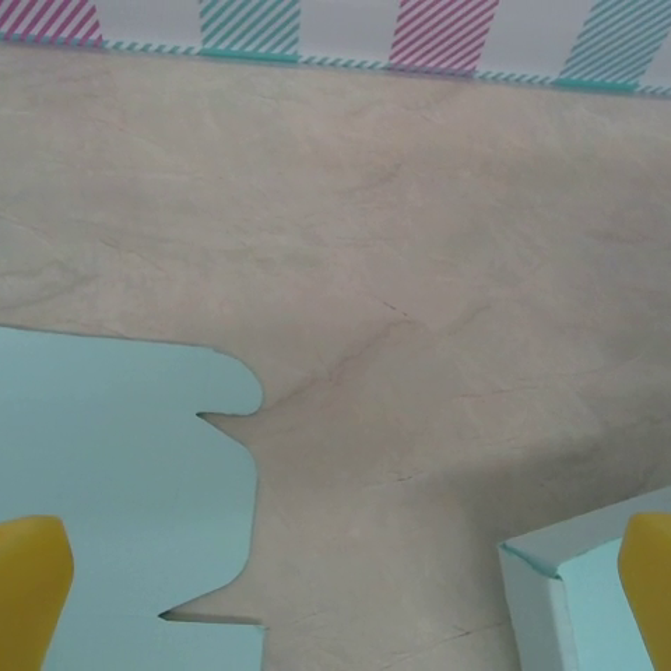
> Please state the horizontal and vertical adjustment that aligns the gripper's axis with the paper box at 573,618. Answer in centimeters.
right 9.2, then down 12.3
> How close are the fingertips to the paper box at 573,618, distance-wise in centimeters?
17.1
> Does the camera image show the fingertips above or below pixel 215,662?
above
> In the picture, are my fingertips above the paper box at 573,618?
yes
